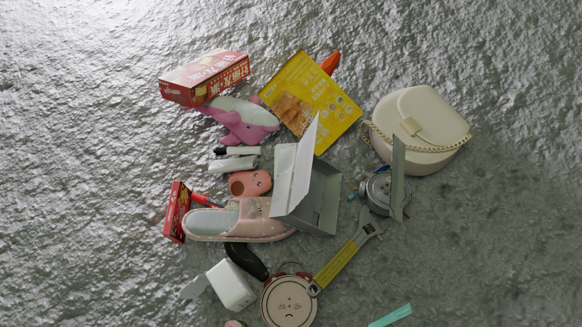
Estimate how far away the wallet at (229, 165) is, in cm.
103.5
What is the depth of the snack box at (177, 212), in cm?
99.7
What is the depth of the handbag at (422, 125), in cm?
100.3
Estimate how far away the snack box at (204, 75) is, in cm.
109.7
